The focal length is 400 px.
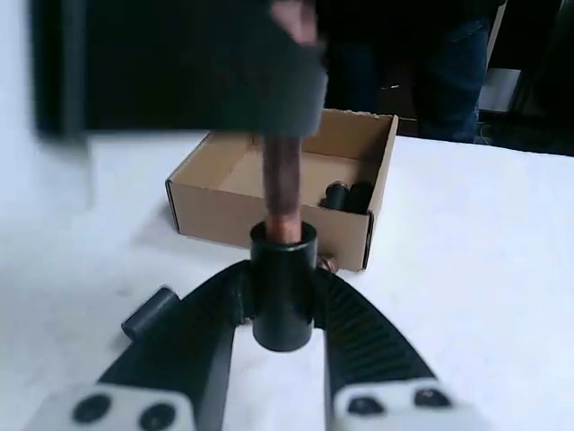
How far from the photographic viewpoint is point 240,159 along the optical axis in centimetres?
40.7

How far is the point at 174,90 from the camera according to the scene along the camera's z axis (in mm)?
63

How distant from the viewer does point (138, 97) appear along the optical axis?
0.202 ft

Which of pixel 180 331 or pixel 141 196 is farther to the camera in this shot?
pixel 141 196

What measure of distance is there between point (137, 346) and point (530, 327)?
243 millimetres

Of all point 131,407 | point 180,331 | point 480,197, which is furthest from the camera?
point 480,197

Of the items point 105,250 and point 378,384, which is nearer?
point 378,384

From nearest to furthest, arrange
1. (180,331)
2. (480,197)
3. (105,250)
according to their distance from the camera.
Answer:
(180,331)
(105,250)
(480,197)

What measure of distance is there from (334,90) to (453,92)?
0.295 m

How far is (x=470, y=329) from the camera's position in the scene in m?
0.247

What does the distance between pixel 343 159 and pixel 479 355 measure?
228mm

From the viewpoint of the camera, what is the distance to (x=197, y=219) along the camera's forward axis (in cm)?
30.1

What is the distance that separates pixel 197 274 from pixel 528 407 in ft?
0.694

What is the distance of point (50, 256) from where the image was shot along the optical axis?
29.9 cm

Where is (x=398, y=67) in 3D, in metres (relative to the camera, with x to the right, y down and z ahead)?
(0.307, -0.444, 1.218)

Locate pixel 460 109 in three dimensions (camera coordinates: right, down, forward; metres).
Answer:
(0.419, -0.270, 1.038)

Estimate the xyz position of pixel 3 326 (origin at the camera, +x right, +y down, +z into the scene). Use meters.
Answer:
(-0.181, 0.068, 0.250)

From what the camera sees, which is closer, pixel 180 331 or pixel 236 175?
pixel 180 331

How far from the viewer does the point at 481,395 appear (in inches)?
8.46

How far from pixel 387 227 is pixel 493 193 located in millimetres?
115

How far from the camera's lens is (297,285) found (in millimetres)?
117

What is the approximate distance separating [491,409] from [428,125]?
3.234 feet

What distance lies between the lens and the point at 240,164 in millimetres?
400
